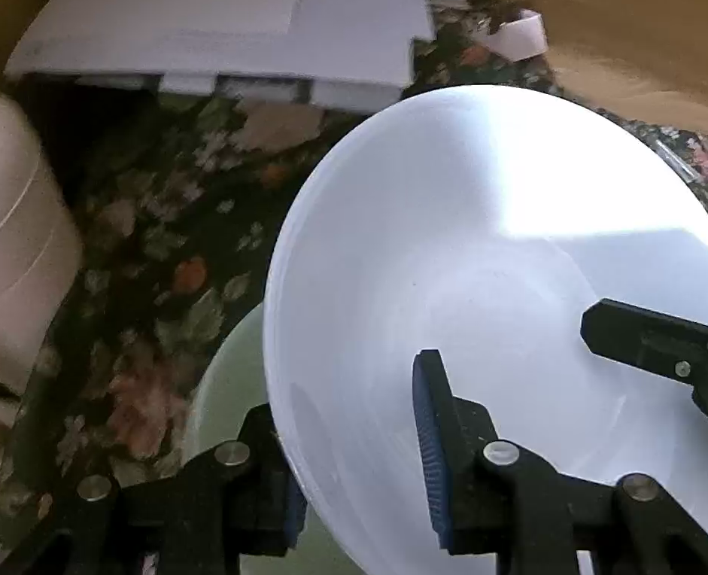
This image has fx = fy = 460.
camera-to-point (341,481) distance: 3.4 inches
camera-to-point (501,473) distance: 2.8 inches
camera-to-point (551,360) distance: 5.4 inches
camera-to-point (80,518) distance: 2.4 inches
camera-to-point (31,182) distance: 5.1 inches
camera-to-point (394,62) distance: 7.0 inches
